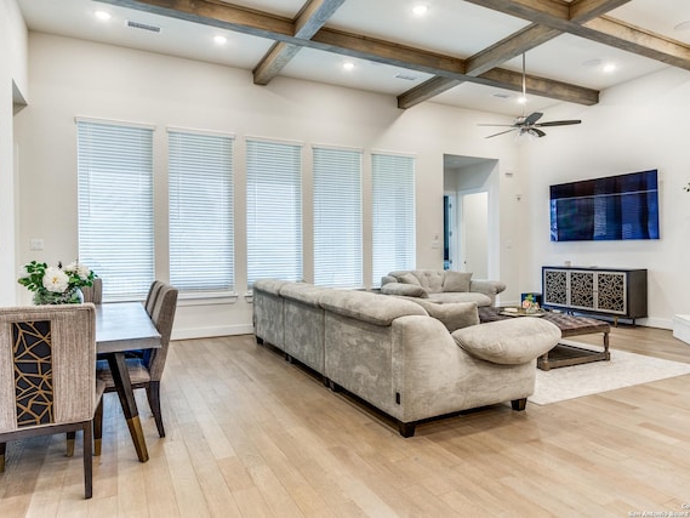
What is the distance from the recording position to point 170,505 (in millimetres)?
2016

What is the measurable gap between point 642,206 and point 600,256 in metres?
1.00

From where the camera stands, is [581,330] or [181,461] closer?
[181,461]

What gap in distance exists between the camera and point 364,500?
2051mm

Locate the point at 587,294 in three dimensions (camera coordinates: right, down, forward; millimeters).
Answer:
(3670, 533, 6748)

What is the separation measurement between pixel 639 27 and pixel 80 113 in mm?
6382

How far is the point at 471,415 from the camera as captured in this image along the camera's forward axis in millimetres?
3109

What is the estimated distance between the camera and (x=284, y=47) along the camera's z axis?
16.6 feet

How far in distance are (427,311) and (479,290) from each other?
3.98m

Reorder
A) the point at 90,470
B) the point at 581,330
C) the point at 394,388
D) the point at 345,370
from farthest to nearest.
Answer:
the point at 581,330, the point at 345,370, the point at 394,388, the point at 90,470

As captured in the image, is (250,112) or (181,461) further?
(250,112)

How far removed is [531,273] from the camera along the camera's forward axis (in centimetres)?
840

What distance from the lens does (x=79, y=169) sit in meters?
5.20

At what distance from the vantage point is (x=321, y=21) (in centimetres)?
435

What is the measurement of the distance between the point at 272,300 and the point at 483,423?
265 centimetres

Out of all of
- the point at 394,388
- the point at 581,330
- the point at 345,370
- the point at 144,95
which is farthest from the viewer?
the point at 144,95

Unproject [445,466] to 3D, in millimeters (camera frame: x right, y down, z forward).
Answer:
(534, 1101, 2366)

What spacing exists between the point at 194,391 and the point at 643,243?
21.0ft

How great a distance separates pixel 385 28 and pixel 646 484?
475 centimetres

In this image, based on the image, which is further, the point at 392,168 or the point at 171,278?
the point at 392,168

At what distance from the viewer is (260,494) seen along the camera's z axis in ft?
6.91

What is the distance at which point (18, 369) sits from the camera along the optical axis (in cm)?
190

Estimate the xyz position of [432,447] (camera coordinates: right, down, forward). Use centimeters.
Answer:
(51, 110, 260)
